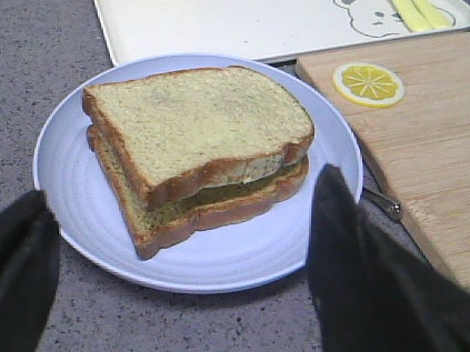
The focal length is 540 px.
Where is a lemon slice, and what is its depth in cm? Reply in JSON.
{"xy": [368, 84], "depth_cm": 45.8}
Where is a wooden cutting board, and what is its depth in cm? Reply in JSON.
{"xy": [459, 149], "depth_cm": 40.5}
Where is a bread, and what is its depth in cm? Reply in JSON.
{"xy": [188, 130], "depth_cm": 34.9}
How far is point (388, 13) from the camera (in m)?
0.58
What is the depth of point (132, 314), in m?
0.32
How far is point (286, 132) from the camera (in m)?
0.36
